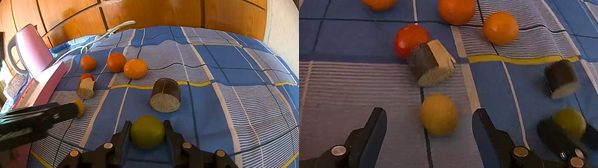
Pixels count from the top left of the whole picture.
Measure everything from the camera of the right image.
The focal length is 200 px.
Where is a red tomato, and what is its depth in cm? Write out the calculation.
Location: (411, 41)
Endpoints: (394, 50), (424, 27)
Span in the image = sqrt((424 - 394)**2 + (50 - 27)**2) = 38 px
Real span ~ 3.0 cm
Distance = focal length * real span / span in the image = 200 * 3.0 / 38 = 15.8 cm
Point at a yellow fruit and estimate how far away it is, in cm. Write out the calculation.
Location: (439, 114)
Endpoints: (436, 93), (441, 136)
Span in the image = sqrt((441 - 436)**2 + (136 - 93)**2) = 43 px
Real span ~ 2.9 cm
Distance = focal length * real span / span in the image = 200 * 2.9 / 43 = 13.5 cm
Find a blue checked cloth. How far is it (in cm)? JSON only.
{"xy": [365, 35], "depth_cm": 17.7}
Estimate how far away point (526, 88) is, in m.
0.170
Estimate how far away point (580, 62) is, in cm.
20.5
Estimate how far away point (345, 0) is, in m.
0.198
